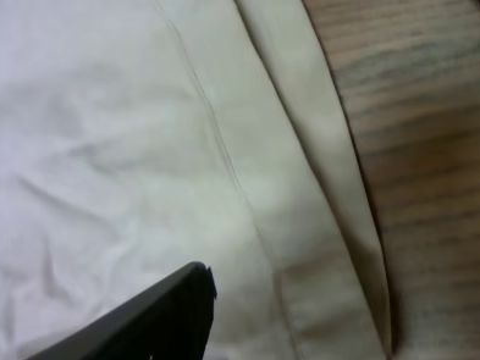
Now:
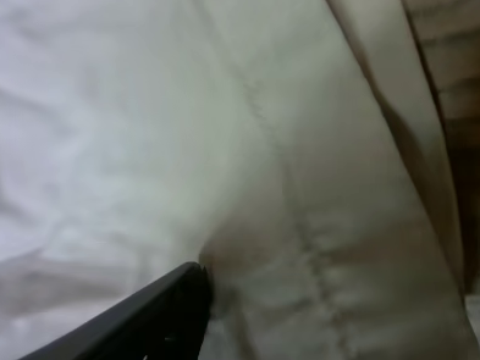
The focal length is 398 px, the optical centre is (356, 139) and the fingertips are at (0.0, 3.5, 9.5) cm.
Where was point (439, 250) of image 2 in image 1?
[377, 328]
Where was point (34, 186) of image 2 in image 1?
[82, 278]
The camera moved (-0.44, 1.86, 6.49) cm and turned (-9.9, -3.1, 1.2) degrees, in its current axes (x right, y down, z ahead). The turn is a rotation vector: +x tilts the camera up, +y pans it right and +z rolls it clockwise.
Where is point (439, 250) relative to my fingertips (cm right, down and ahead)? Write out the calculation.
Same point in image 1: (377, 328)
Lens distortion: small
With the camera's turn undone = (377, 328) rotated by (9.9, 3.1, -1.2) degrees = (400, 249)
Parallax in x = 400 - 439 = -39 px
Pixels from centre = 400 - 356 = 44 px
Depth = (focal length × move right - pixels from centre × move ahead) / parallax = (398 × (-0.44) - 44 × 6.49) / (-39) = (-175.12 - 285.56) / (-39) = -460.68 / (-39) = 11.8 cm
Right of the camera = (x - centre x) × depth / focal length = (439 - 356) × 11.8 / 398 = 2.5 cm
Down from the camera = (y - centre y) × depth / focal length = (250 - 139) × 11.8 / 398 = 3.3 cm
From the fingertips = (right, down, depth) - fingertips = (2.5, 3.3, 11.8) - (0.0, 3.5, 9.5) = (2.5, -0.2, 2.3) cm
If I closed now, would that point be between the fingertips? no
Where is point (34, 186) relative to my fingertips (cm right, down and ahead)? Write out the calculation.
Same point in image 1: (82, 278)
Lens distortion: small
With the camera's turn undone = (82, 278) rotated by (9.9, 3.1, -1.2) degrees = (126, 206)
Parallax in x = 126 - 34 = 92 px
Pixels from centre = 126 - 356 = -230 px
Depth = (focal length × move right - pixels from centre × move ahead) / parallax = (398 × (-0.44) - (-230) × 6.49) / 92 = (-175.12 - (-1492.7)) / 92 = 1317.58 / 92 = 14.3 cm
Right of the camera = (x - centre x) × depth / focal length = (34 - 356) × 14.3 / 398 = -11.6 cm
Down from the camera = (y - centre y) × depth / focal length = (186 - 139) × 14.3 / 398 = 1.7 cm
From the fingertips = (right, down, depth) - fingertips = (-11.6, 1.7, 14.3) - (0.0, 3.5, 9.5) = (-11.6, -1.8, 4.8) cm
If I closed now, would that point be between the fingertips? no
